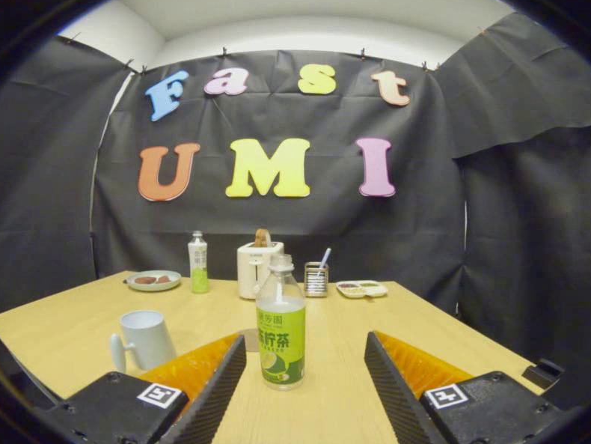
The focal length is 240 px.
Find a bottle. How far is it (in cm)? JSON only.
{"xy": [280, 325], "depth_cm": 26.2}
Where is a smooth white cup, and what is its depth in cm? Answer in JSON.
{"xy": [147, 339], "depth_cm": 25.2}
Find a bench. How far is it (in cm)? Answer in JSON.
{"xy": [332, 407], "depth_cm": 23.0}
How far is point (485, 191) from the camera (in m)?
0.793
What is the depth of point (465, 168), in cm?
89.5
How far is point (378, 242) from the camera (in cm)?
97.2
